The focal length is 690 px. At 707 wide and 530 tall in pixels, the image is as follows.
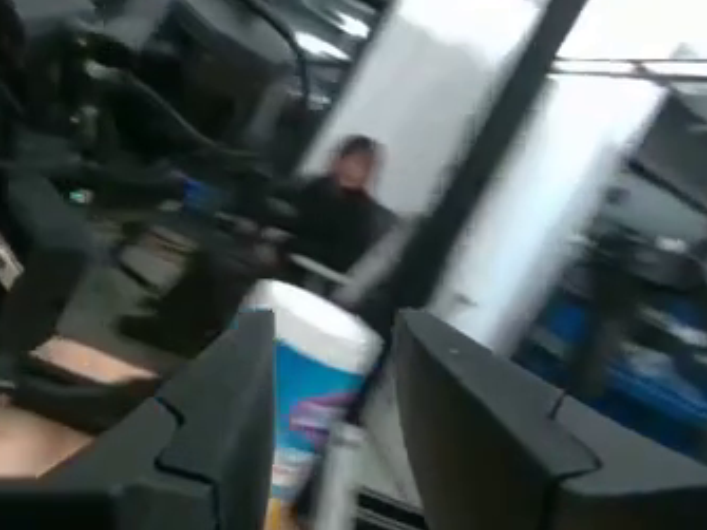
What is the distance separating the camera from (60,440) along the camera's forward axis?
1.942 ft

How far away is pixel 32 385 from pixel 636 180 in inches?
200.73

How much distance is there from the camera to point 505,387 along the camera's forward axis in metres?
0.080

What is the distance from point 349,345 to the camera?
0.558 metres

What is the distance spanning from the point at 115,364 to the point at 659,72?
3982mm

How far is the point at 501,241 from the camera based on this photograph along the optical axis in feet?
15.380

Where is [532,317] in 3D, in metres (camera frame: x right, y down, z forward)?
(1.210, 0.353, 4.875)

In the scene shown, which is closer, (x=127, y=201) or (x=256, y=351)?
(x=256, y=351)

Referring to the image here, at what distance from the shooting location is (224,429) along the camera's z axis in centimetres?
6.7

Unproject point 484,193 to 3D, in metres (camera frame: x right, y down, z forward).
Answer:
(0.120, -0.068, 0.655)

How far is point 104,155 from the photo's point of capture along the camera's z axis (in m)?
0.300

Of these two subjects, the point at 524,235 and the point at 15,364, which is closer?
the point at 15,364

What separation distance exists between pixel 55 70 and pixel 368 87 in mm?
4422

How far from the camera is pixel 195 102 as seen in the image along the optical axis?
30.6 cm

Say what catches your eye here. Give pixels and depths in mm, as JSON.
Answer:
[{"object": "large white tub", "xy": [304, 393], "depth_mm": 546}]

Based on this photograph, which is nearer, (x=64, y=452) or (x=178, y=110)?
(x=178, y=110)

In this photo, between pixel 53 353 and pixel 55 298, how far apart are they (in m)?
0.518

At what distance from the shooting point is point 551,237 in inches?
185.53
